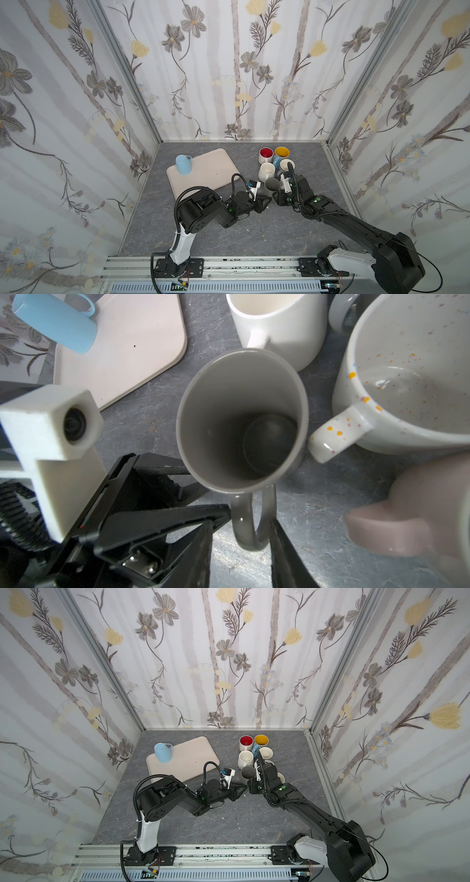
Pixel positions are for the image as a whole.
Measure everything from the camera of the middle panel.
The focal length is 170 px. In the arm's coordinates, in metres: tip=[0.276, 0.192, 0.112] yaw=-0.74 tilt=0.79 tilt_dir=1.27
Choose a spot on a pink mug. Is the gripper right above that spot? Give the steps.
Pink mug: pixel (419, 518)
Going straight down, the gripper lands at: (241, 528)
Offset right in the picture ≈ 0.088 m
Offset up in the picture ≈ 0.007 m
Picture right, in the arm's axes = (cos(yaw), sin(yaw)) = (cos(-0.74), sin(-0.74)) = (0.738, -0.674)
Picture up, in the arm's axes = (-sin(yaw), cos(yaw)) = (0.674, 0.738)
Move = offset right × picture right + offset up × picture up = 0.088 × (0.738, -0.674) + 0.007 × (0.674, 0.738) = (0.070, -0.054) m
Target = tip + move = (0.276, 0.192) + (0.070, -0.054) = (0.346, 0.138) m
Distance to move = √(0.070² + (-0.054)²) = 0.088 m
Lined up (within 0.02 m)? 0.088 ≥ 0.02, so no
